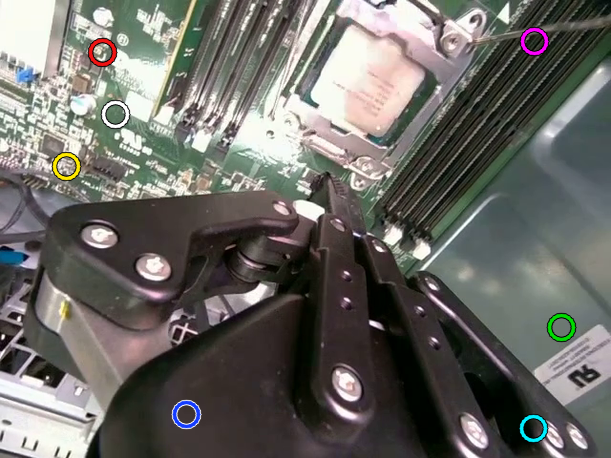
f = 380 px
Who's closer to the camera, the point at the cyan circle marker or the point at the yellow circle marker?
Pretty sure it's the point at the cyan circle marker.
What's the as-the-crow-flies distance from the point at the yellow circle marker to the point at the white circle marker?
It comes to 0.048 m.
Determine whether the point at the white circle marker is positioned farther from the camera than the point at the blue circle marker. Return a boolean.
true
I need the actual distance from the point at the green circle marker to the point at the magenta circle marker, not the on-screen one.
Somewhere around 0.129 m.
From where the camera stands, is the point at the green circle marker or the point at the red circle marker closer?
The point at the green circle marker.
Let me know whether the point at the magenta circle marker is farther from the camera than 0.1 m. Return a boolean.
true
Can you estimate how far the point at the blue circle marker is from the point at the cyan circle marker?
approx 0.073 m
